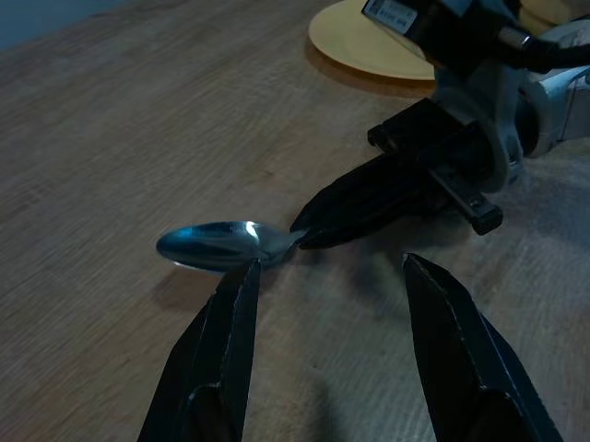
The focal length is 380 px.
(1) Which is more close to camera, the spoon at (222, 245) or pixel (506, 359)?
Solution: Pixel (506, 359).
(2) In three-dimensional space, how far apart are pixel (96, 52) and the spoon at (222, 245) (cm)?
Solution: 31.9 cm.
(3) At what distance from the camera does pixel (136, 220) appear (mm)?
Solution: 234 mm.
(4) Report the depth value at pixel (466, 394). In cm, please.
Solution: 6.8 cm.
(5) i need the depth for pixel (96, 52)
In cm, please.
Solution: 38.7 cm.
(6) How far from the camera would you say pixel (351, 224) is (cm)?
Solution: 20.6 cm.
